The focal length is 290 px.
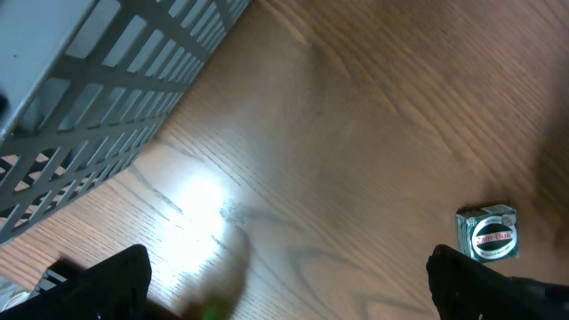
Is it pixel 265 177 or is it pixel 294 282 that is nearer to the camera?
pixel 265 177

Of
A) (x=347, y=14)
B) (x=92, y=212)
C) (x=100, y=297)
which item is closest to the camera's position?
(x=100, y=297)

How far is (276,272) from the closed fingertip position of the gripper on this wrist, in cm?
29.7

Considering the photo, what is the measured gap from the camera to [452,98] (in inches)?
13.66

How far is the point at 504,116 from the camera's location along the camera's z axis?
0.353 m

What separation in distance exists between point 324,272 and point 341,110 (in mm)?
207

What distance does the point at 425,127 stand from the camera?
0.351 m

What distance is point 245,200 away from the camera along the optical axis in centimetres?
35.5

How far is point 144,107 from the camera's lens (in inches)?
8.84

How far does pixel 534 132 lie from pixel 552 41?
108 millimetres

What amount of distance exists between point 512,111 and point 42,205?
0.474 m

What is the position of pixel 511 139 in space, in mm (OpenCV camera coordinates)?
(282, -27, 357)

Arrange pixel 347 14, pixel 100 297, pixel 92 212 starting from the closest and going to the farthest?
pixel 100 297 < pixel 347 14 < pixel 92 212

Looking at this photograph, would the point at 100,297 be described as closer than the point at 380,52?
Yes

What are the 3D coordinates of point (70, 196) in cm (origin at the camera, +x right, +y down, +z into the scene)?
(-16.3, 2.7, 21.6)

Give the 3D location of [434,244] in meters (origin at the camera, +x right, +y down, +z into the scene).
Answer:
(0.193, 0.110, 0.375)

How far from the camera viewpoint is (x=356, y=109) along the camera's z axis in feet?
1.130

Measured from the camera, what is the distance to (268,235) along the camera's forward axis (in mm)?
363

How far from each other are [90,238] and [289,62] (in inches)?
12.78

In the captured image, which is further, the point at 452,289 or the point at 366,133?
the point at 366,133

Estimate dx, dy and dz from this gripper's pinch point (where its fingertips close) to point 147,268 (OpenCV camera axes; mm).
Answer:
(-47, 3, 3)

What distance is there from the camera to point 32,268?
0.357 m

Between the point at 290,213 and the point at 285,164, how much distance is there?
0.062 metres

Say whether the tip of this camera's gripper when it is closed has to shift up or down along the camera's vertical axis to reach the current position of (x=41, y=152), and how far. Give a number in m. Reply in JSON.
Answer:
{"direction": "up", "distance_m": 0.038}

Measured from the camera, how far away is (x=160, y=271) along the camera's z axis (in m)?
0.365

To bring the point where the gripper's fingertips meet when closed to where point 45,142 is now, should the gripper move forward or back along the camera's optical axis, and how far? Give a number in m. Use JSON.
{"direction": "forward", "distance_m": 0.038}

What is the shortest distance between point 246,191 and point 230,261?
0.310 feet
